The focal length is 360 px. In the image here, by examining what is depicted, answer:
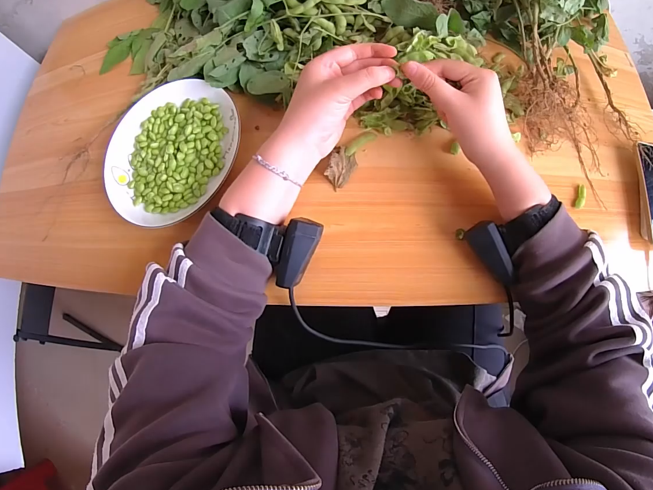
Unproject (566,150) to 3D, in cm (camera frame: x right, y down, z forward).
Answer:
(31.3, -12.4, 37.7)

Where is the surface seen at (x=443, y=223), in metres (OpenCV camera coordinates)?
(0.129, -0.024, 0.379)

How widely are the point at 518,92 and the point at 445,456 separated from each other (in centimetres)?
43.0

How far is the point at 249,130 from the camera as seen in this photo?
0.42 metres

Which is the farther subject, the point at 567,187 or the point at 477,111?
the point at 567,187

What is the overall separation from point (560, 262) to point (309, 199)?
10.87 inches

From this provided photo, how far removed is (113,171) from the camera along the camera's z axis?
411 mm

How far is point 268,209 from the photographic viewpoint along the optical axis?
0.33m

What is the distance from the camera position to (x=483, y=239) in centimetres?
33.7

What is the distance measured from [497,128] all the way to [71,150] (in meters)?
0.60

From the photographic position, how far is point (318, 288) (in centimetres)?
37.5

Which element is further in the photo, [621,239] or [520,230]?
[621,239]

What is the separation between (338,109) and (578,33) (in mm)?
397

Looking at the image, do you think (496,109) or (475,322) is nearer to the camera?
(496,109)

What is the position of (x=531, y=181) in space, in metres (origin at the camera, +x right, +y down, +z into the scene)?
(0.197, -0.061, 0.299)

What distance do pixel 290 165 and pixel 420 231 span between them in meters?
0.16

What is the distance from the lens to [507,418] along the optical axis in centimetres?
26.6

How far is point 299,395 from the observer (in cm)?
44.8

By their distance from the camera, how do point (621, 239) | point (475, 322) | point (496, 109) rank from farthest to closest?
point (475, 322) → point (621, 239) → point (496, 109)

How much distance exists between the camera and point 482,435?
0.804 feet

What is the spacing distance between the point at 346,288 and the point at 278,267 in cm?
7.4

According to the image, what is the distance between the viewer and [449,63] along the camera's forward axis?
0.29m

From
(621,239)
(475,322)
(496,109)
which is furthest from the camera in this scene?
(475,322)
